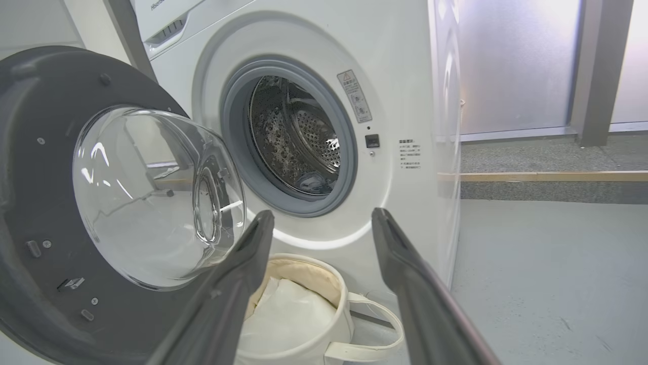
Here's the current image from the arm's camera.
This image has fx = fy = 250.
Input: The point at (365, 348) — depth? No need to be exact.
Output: 40 centimeters
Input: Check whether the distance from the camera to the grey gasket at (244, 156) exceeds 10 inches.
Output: yes
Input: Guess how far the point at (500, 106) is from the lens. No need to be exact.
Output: 108 centimeters
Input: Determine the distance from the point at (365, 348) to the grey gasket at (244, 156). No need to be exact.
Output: 48 centimeters
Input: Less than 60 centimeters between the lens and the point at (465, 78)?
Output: no
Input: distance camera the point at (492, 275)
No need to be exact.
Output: 68 centimeters
